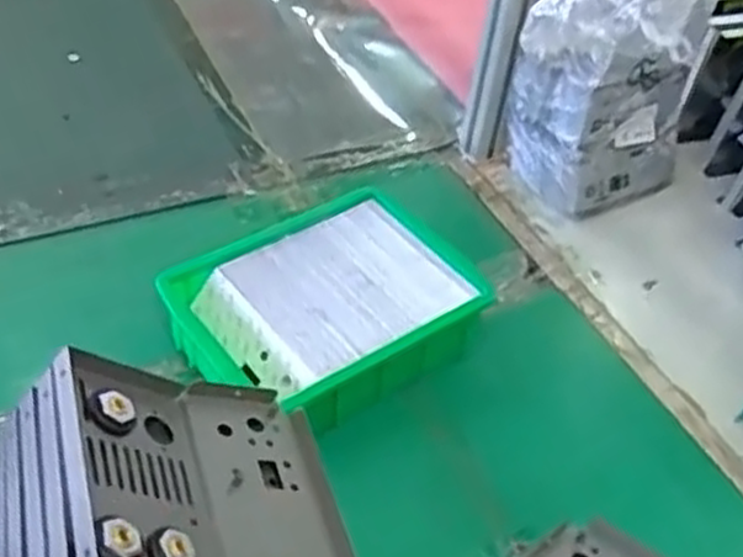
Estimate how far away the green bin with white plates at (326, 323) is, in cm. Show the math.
Opposite edges: (195, 370), (465, 257)
Real size ≈ 25.9 cm
Size in the image = √((465 - 195)² + (370 - 257)²) = 293 px
Focal length ≈ 900 px
Distance = focal length × real size / size in the image = 900 × 25.9 / 293 = 79.6 cm
